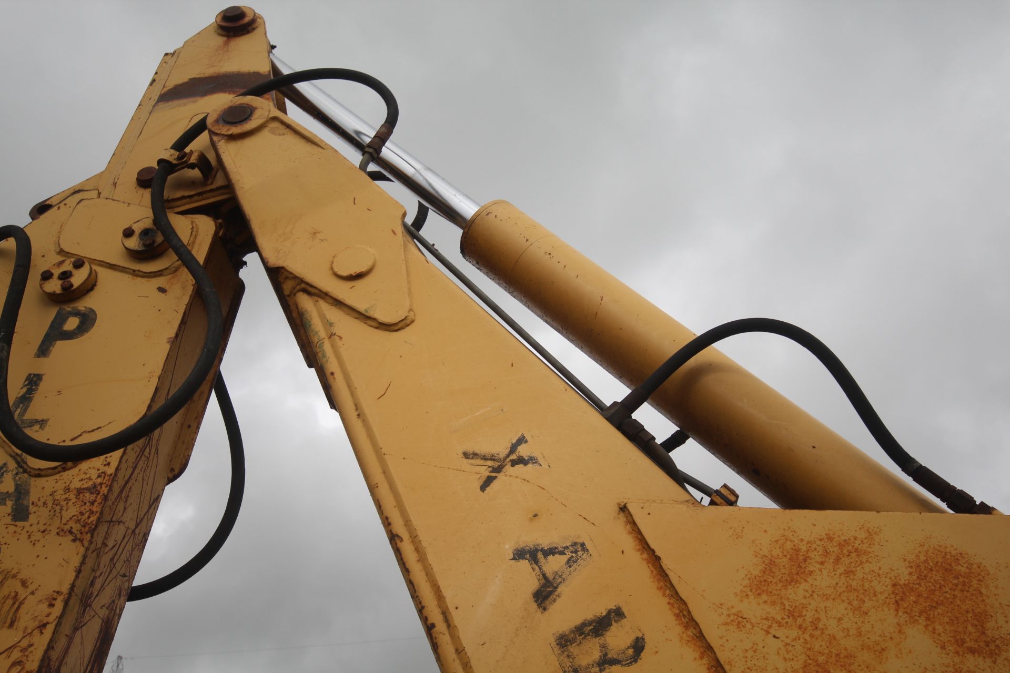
Prompt: Does the chrome cylinder rod at pixel <389, 153> fit in 0.1 metres of space side to side?
Response: Yes.

Prompt: width of the black rubber hose at pixel <801, 340>? (Unit: m)
Response: 0.03 metres.

Prompt: How distant is the black rubber hose at pixel <801, 340> from the hydraulic hose at pixel <227, 513>? (Unit: m)
Response: 1.40 metres.

Prompt: how far between the chrome cylinder rod at pixel <389, 153> and the stencilled letter x at pixel <501, 460>
(Unit: m)
Response: 1.12 metres.

